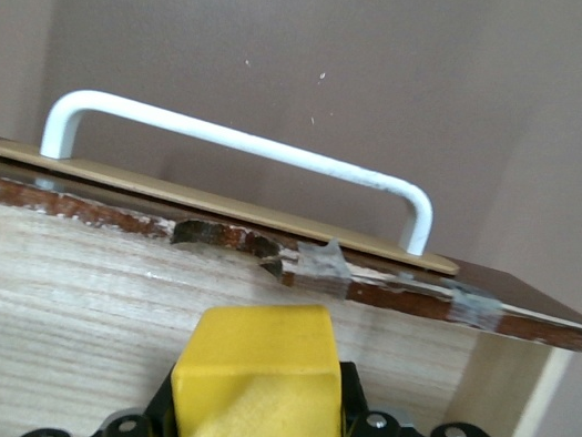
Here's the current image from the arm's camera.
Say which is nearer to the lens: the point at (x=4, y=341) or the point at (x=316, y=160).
The point at (x=316, y=160).
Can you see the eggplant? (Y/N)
N.
